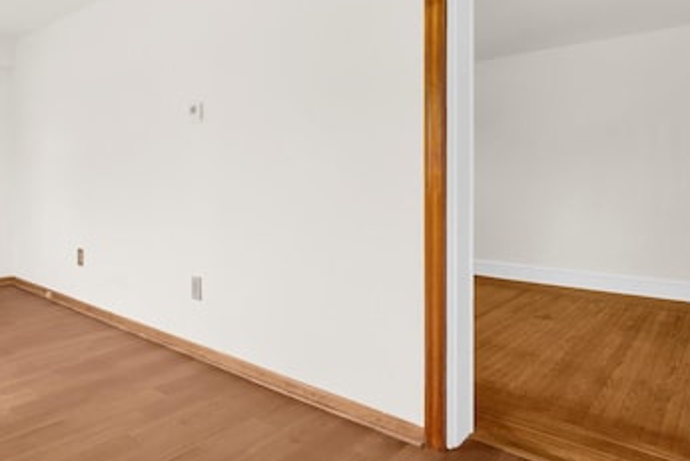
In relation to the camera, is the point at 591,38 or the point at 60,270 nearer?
the point at 60,270

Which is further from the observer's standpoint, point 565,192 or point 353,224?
point 565,192

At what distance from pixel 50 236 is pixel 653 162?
17.8ft

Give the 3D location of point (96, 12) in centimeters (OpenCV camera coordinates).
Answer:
(-194, -170, 353)

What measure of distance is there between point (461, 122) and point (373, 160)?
0.38 meters

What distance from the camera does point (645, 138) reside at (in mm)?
5193

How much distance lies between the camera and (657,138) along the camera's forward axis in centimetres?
514

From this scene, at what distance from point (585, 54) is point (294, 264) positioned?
13.7ft

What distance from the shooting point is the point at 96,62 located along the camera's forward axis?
3548 millimetres

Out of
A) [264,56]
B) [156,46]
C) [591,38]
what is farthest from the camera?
[591,38]

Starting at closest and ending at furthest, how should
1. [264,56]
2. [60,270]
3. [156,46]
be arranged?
[264,56] → [156,46] → [60,270]

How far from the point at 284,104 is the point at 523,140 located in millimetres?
3947

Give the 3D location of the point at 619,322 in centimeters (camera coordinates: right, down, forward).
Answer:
(191, 63, 430)

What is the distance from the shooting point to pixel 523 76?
571 cm

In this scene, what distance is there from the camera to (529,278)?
19.2 ft

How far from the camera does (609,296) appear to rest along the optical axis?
5.29 metres

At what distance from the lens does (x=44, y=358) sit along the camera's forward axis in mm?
2800

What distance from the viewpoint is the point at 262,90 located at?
260 centimetres

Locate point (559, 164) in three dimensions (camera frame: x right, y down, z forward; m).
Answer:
(2.06, -0.70, 5.65)

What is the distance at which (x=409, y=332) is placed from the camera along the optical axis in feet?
7.36

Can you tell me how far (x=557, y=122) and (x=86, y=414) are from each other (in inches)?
199

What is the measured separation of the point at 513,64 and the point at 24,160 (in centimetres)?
512

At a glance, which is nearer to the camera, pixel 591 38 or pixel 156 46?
pixel 156 46
